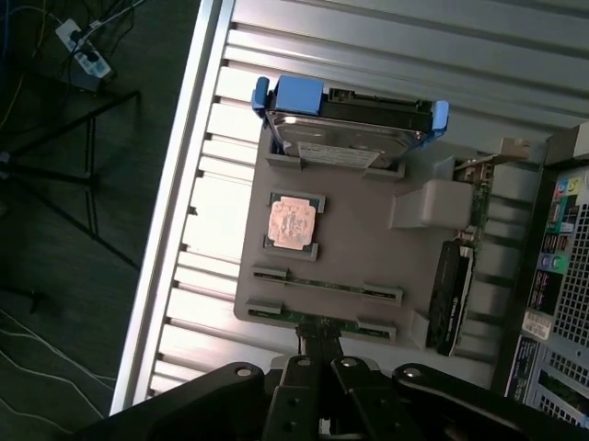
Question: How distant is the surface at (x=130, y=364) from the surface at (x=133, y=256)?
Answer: 0.910 meters

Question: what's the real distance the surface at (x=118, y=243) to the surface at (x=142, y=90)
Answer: 0.522 meters

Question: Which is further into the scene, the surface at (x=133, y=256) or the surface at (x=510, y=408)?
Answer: The surface at (x=133, y=256)

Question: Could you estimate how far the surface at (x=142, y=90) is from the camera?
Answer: 1.214 meters

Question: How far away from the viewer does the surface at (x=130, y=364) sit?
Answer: 0.382 meters

